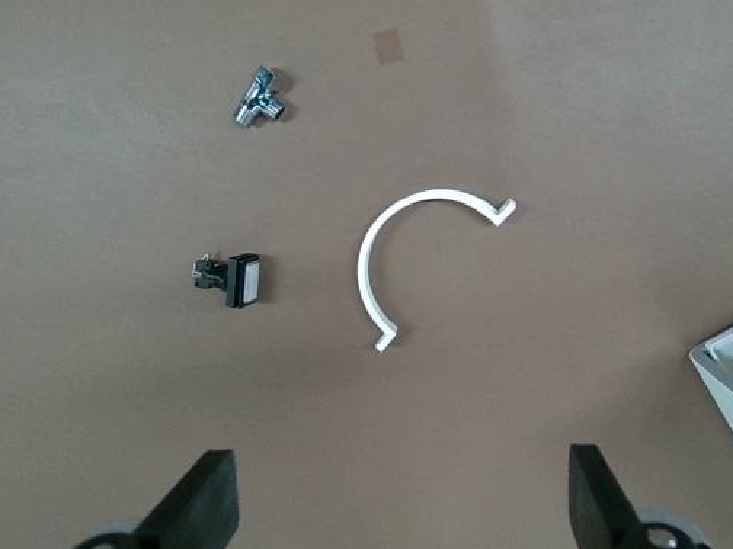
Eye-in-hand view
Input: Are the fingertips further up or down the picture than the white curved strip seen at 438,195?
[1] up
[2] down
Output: 2
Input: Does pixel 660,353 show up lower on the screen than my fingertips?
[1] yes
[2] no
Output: 2
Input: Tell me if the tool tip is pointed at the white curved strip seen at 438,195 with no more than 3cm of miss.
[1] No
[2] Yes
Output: 1
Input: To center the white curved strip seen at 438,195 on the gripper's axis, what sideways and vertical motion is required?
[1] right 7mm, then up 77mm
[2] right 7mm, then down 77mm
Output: 1
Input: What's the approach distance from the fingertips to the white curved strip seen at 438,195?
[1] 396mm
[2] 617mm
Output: 1
